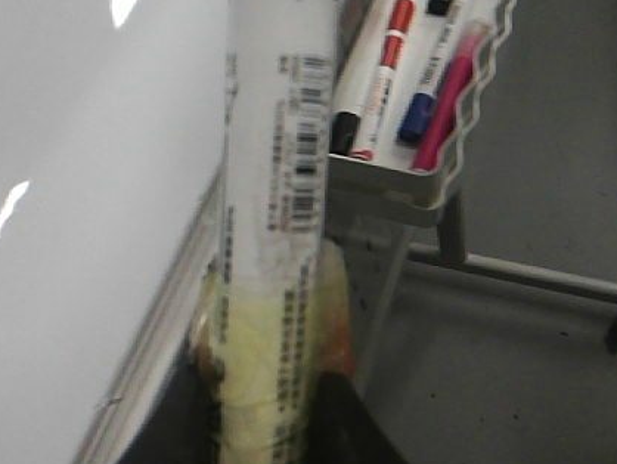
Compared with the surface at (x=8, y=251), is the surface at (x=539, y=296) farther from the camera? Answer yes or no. yes
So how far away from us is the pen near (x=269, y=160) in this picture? 9.6 cm
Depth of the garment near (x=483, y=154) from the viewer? The camera can't see the garment from here.
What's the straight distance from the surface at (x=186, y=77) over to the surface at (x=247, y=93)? 17.5 cm
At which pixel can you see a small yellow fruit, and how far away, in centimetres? I can't spot any small yellow fruit.
